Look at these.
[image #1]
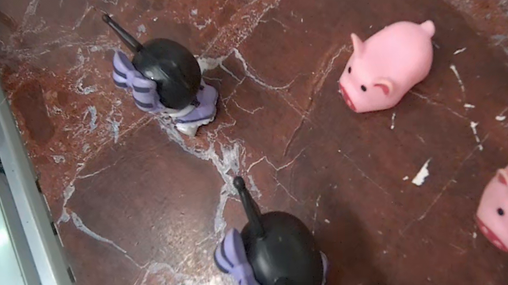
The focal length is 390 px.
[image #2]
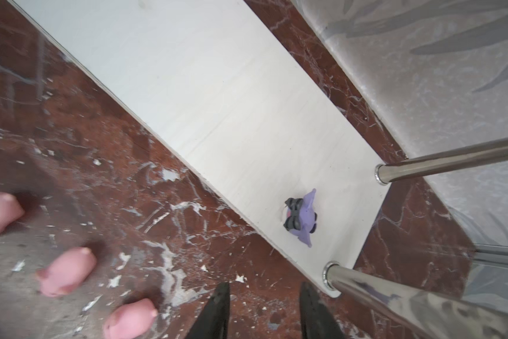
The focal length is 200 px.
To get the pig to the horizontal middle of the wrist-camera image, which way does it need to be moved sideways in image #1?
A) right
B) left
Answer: B
